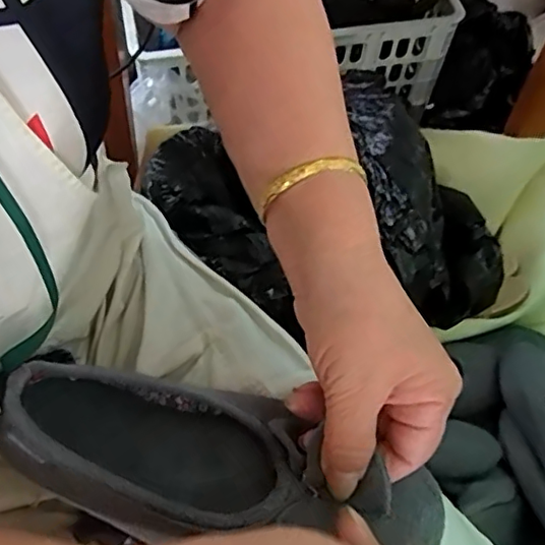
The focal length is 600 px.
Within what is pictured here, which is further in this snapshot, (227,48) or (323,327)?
(227,48)

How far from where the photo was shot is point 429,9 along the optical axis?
977 mm

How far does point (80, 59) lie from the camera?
0.25 m

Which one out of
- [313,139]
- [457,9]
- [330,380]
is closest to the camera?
[330,380]

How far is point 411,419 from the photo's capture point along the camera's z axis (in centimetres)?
29.1

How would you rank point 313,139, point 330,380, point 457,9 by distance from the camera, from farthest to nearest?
point 457,9, point 313,139, point 330,380

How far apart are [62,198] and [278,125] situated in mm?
118

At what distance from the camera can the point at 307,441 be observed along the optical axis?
1.008 ft

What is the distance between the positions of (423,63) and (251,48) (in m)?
0.73

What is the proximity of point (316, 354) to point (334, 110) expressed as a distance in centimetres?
12.8

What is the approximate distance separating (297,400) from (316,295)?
2.43 inches

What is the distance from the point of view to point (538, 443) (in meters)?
0.73

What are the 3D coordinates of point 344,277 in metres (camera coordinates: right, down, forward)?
(0.033, 0.003, 0.286)

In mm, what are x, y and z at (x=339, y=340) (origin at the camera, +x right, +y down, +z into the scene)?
(30, 32, 279)

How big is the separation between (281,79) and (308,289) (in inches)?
4.37

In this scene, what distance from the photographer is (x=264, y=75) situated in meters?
0.32

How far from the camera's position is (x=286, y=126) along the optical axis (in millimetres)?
315

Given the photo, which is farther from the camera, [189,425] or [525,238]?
[525,238]

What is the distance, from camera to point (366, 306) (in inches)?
11.13

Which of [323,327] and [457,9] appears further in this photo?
[457,9]

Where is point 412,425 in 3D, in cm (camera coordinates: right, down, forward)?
(6.6, 7.4, 29.2)

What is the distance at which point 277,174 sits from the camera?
0.32 meters

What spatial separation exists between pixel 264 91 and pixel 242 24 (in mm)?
39
